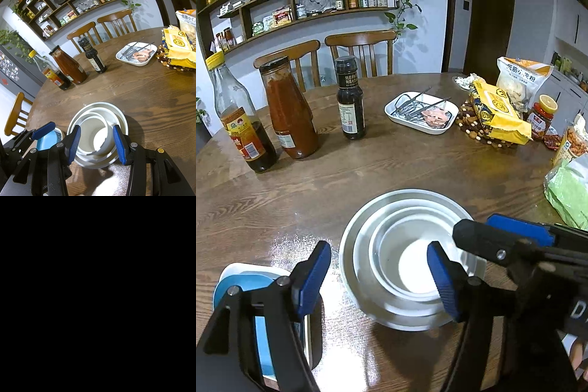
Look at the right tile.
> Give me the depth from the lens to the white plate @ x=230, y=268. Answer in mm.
around 163 mm
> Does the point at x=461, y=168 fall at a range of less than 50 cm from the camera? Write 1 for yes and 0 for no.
1
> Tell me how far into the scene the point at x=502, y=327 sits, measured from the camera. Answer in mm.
around 160 mm
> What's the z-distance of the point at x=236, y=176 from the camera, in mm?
around 292 mm
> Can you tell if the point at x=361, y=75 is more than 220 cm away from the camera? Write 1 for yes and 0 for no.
0
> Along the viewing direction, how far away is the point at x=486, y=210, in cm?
around 26.0 cm
